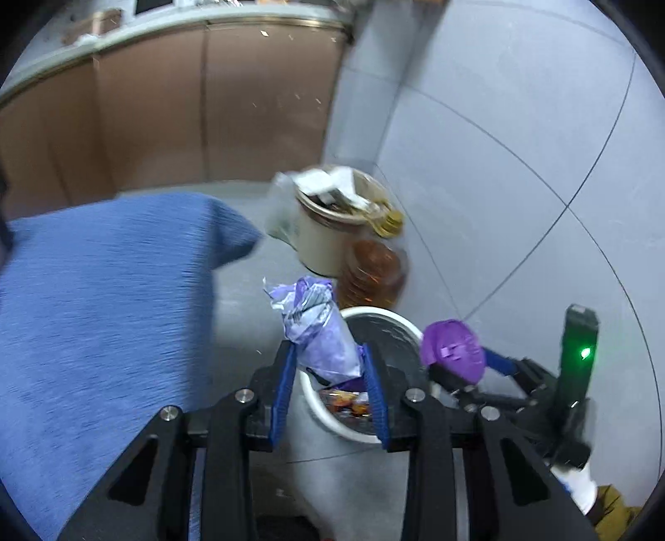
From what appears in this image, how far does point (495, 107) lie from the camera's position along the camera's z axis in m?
0.297

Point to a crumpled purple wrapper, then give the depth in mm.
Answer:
(318, 329), 114 mm

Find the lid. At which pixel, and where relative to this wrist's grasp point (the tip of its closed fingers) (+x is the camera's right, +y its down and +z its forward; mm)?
(453, 350), offset (122, 33, 91)

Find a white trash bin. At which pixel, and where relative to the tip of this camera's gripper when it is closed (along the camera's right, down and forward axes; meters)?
[376,318], offset (0.092, 0.039, 0.351)

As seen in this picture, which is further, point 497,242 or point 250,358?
point 250,358

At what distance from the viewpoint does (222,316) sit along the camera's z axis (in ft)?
2.260

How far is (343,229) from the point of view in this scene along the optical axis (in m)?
0.638

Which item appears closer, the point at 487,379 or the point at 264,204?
the point at 487,379

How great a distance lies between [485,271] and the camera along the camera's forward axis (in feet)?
1.279

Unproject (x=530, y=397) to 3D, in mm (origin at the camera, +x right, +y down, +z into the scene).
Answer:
(190, 110, 164)

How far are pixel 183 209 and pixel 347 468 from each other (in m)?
0.631

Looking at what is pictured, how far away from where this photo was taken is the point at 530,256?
0.955 ft

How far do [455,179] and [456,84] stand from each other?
8.82 inches

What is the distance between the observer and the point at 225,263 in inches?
13.98

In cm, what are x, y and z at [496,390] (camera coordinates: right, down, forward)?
(29.5, 19.2, 34.7)

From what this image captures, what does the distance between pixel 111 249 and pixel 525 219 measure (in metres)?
0.555

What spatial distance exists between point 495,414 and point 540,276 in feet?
1.091

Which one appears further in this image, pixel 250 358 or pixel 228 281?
pixel 228 281

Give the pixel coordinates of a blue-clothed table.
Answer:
[96, 312]

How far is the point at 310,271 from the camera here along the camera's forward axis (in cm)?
85.3

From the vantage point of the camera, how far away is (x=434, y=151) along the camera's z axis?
1.618ft
